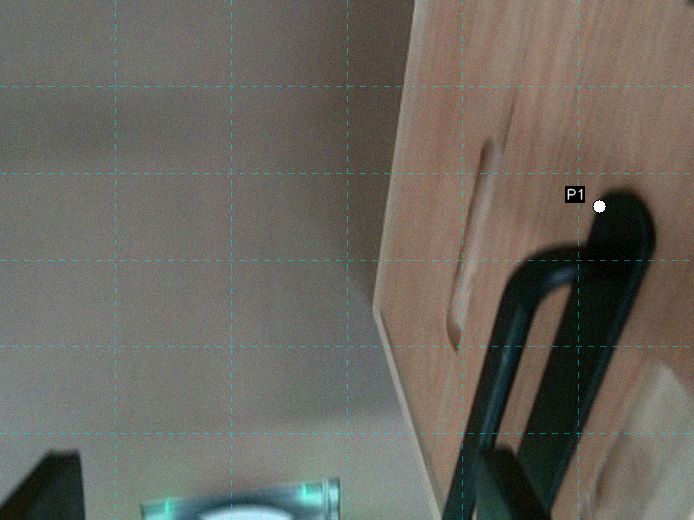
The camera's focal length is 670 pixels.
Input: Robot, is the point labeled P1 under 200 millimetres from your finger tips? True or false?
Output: True.
